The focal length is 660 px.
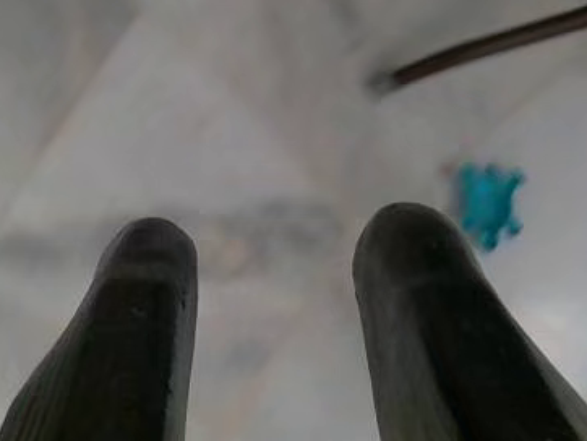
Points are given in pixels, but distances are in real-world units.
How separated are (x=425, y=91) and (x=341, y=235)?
7.93 inches

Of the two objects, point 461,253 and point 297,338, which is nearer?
point 461,253

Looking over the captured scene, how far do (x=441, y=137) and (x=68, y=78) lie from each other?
1.396ft

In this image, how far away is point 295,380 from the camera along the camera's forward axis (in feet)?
2.165

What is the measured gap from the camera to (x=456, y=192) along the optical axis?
0.714 meters

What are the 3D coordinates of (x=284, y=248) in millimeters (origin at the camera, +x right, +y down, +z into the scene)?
(-10, 30, 682)

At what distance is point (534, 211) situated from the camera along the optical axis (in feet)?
2.385

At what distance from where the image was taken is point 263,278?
674 mm

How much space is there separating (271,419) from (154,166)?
0.287m

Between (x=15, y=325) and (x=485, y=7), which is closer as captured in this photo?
(x=15, y=325)

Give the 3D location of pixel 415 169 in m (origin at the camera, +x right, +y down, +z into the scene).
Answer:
(0.131, -0.054, 0.718)

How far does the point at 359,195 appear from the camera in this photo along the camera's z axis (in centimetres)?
70.3

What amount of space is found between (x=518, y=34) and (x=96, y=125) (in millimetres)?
444

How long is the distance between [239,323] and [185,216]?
0.124m

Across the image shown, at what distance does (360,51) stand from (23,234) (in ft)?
1.412

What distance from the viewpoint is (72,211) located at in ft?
2.198

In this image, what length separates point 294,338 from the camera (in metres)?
0.667

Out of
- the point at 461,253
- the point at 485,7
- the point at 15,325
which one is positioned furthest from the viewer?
the point at 485,7

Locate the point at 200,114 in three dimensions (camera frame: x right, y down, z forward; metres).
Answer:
(-0.102, -0.116, 0.713)

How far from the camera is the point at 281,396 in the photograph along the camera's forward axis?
65.5 cm

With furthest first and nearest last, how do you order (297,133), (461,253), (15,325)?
(297,133) > (15,325) > (461,253)

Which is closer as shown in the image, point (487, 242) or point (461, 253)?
point (461, 253)

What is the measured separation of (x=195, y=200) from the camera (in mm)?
682
